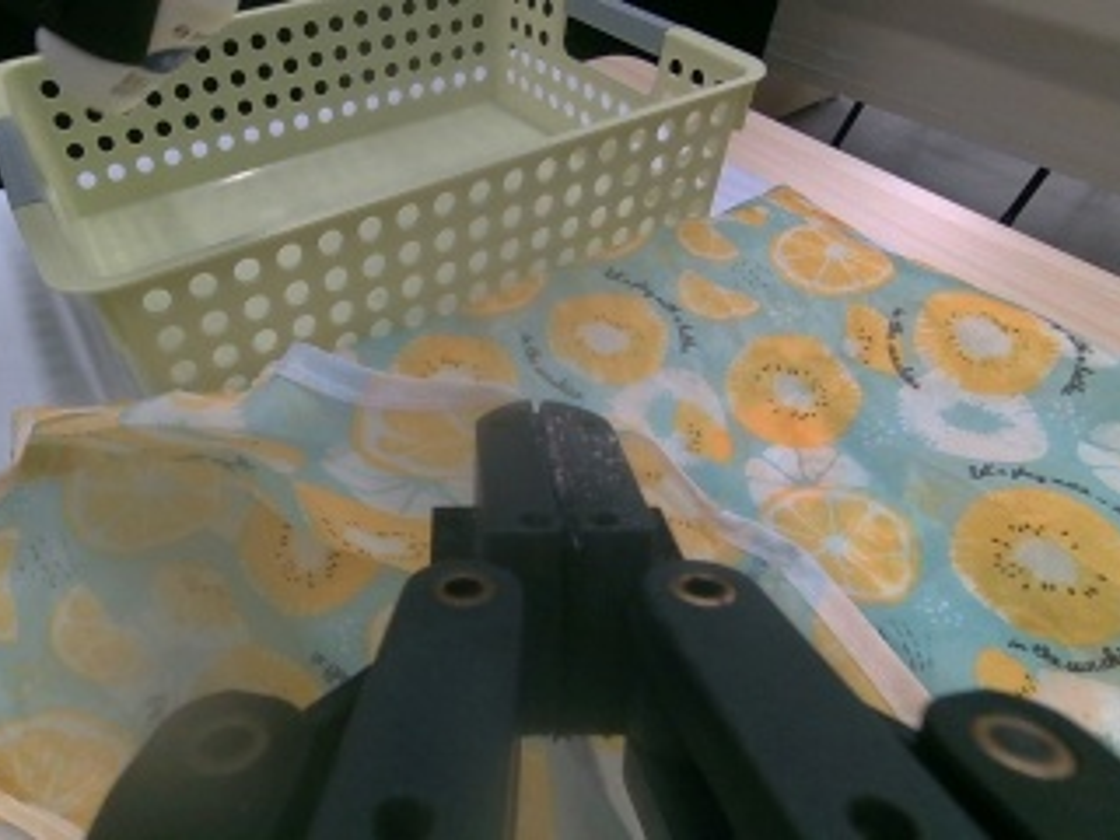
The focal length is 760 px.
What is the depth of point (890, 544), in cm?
23.8
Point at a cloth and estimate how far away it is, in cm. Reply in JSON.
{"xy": [950, 383], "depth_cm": 27.3}
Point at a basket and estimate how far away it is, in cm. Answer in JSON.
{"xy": [428, 264], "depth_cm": 28.6}
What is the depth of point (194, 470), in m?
0.226
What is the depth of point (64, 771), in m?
0.197
